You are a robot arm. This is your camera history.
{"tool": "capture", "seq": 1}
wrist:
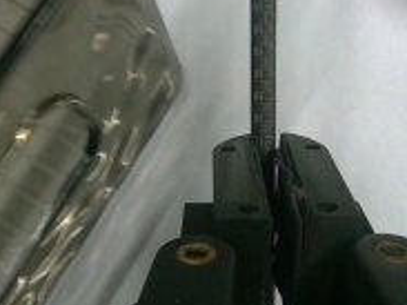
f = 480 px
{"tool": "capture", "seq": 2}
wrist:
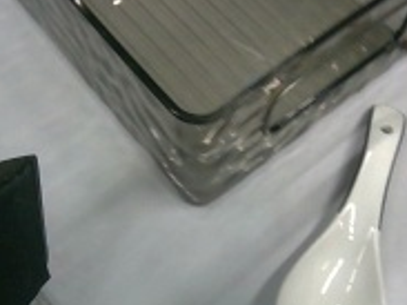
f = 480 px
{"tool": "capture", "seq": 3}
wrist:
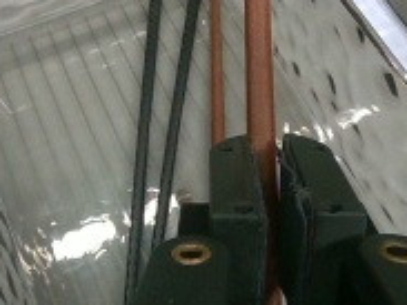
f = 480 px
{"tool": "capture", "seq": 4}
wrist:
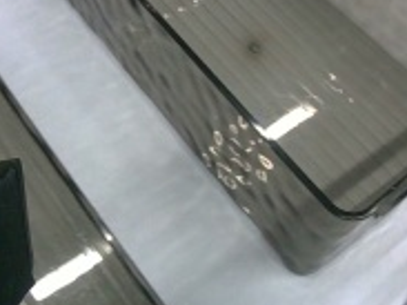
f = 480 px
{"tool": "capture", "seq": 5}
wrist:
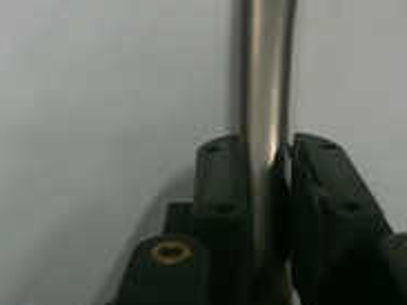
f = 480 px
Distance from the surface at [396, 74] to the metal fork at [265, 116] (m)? Roughly 0.045 meters.
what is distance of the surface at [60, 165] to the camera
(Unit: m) About 0.115 meters from the camera.
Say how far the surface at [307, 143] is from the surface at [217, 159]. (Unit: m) 0.018 meters
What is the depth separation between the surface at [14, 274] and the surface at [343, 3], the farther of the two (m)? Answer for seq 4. by 0.240 meters
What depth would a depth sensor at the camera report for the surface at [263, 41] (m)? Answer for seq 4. Looks like 0.310 meters.
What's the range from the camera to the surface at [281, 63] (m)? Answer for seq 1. Roughly 0.151 meters.
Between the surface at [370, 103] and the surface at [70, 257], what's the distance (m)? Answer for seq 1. roughly 0.099 meters
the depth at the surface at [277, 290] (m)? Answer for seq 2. Roughly 0.199 meters.
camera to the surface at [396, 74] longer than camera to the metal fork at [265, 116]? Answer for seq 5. yes
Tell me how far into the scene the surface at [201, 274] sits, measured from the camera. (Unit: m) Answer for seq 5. Approximately 0.065 meters.
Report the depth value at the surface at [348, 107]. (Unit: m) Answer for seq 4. 0.288 meters, roughly.
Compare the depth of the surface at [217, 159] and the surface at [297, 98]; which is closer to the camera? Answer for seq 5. The surface at [217, 159], it seems.
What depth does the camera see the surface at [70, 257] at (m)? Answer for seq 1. 0.139 meters or so.
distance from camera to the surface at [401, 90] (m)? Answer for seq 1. 0.144 meters, roughly.
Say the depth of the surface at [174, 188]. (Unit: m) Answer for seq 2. Approximately 0.220 meters.
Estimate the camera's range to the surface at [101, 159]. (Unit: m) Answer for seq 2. 0.226 meters, roughly.
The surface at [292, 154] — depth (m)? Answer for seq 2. Approximately 0.228 meters.
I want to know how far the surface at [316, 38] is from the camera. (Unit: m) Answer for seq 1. It's about 0.152 meters away.
